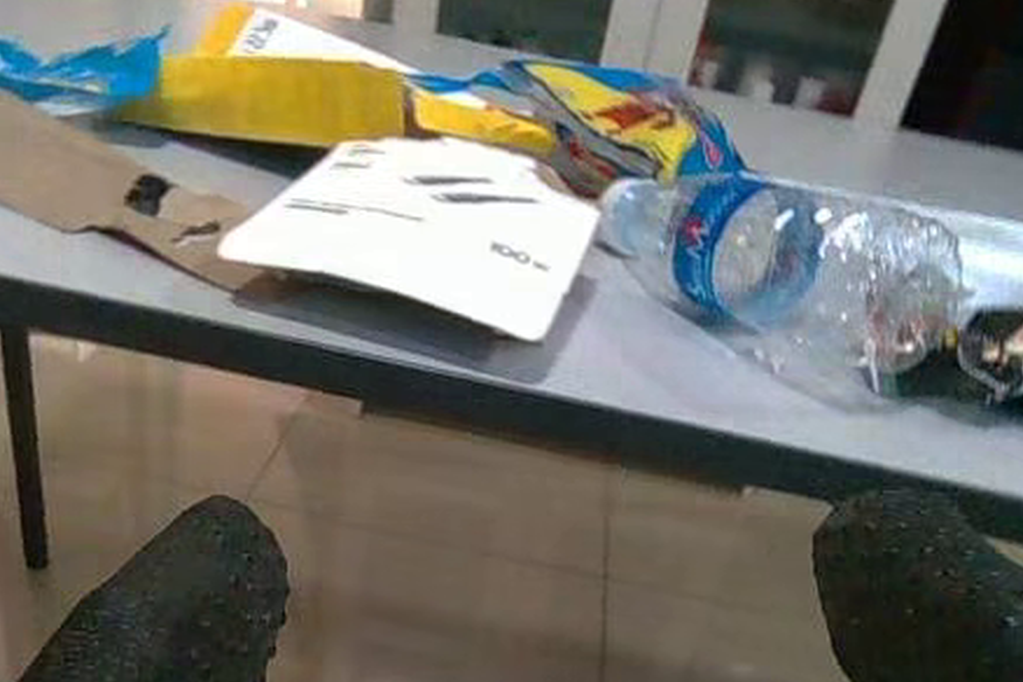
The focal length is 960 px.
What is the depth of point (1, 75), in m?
0.403
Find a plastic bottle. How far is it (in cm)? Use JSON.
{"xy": [837, 281], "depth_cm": 31.2}
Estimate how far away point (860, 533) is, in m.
0.094
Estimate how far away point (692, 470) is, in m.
0.293
